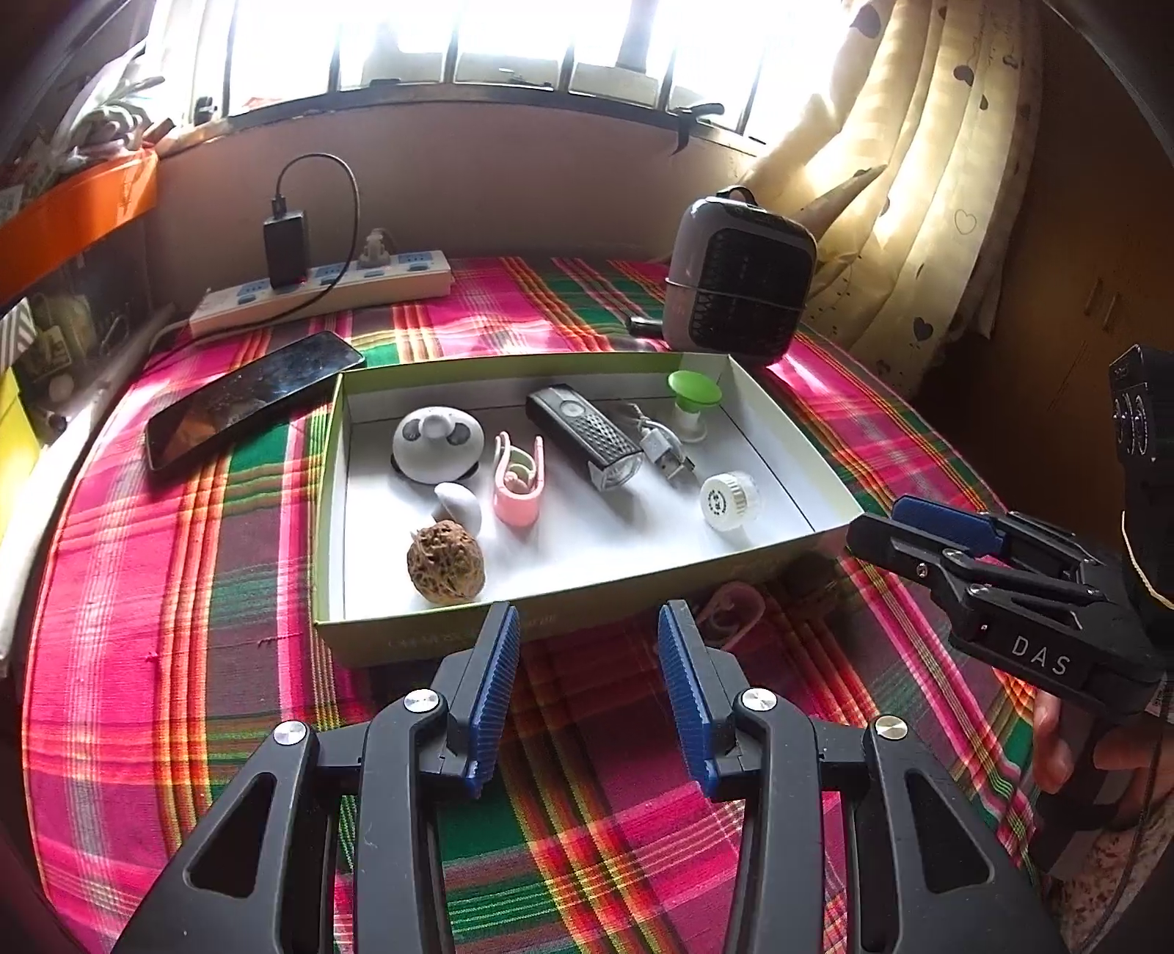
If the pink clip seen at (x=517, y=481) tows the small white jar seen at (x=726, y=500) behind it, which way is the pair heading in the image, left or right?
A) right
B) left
B
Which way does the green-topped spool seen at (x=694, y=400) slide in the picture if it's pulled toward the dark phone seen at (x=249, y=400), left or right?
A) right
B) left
B
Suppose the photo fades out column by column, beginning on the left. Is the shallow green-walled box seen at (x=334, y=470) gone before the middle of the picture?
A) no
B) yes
B
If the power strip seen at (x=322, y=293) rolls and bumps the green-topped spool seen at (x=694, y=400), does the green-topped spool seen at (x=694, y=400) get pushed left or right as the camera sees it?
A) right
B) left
A
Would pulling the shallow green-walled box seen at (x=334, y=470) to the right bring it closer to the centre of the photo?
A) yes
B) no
A
